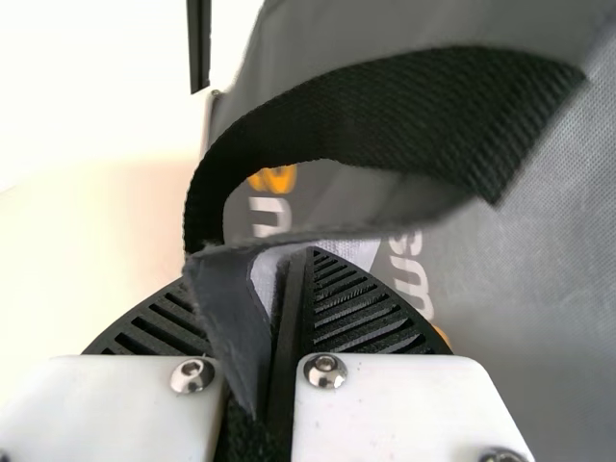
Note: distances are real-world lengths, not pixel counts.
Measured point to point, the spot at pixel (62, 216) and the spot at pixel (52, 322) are thirteen centimetres apart.
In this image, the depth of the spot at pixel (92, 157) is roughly fifty-one centimetres.
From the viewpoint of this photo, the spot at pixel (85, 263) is forty-five centimetres away.
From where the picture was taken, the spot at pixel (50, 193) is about forty-seven centimetres away.
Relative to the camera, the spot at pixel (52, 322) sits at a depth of forty-one centimetres.
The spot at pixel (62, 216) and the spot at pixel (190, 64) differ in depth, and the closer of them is the spot at pixel (62, 216).
